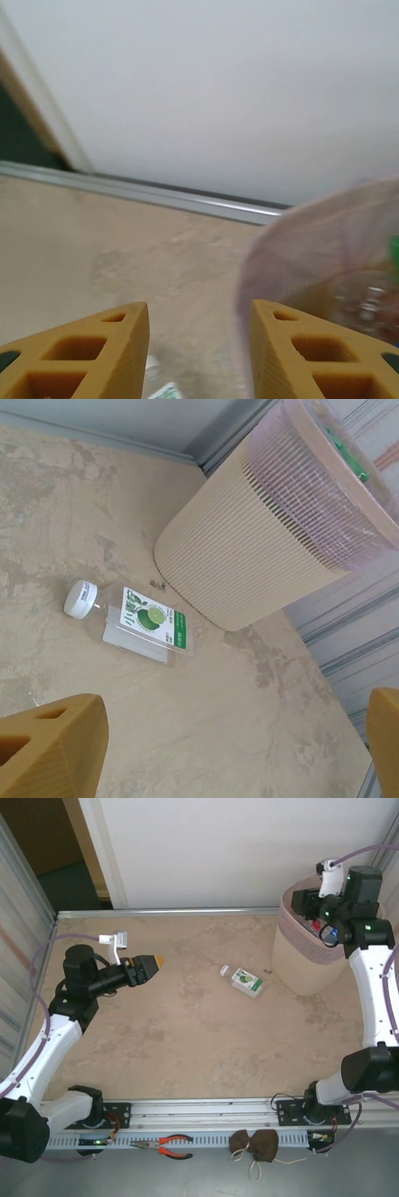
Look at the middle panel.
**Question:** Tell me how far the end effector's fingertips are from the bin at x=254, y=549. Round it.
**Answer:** Roughly 15 inches.

